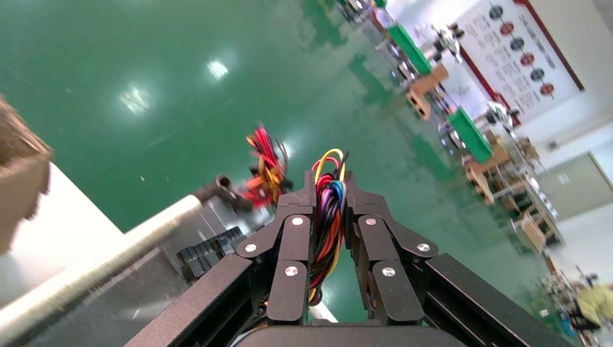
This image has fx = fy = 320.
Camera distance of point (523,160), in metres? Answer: 5.427 m
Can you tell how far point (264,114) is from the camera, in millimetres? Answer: 2210 mm
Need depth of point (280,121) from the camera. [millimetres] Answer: 2306 mm
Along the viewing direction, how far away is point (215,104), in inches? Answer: 75.1 in
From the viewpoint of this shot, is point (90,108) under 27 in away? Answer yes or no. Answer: no
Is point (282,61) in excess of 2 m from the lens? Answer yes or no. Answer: yes
